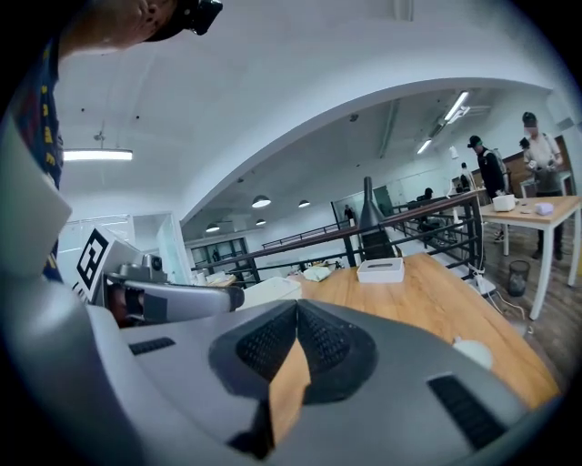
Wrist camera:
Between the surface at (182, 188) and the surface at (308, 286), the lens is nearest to the surface at (308, 286).
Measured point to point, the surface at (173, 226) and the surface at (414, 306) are 388 cm apart.
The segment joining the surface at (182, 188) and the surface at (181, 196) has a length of 18 cm.
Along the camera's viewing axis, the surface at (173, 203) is 256 cm out.
